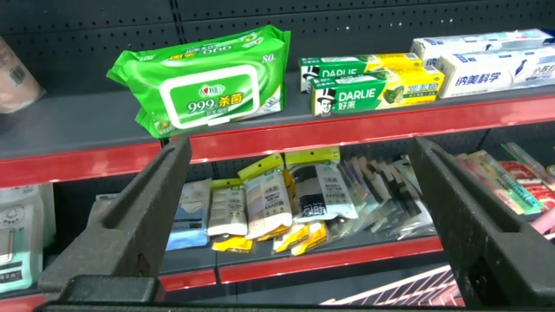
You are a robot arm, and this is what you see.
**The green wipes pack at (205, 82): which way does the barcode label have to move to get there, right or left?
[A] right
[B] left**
A

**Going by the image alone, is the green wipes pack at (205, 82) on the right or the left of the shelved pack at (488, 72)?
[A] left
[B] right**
A

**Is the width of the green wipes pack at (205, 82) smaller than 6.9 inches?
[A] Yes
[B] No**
A

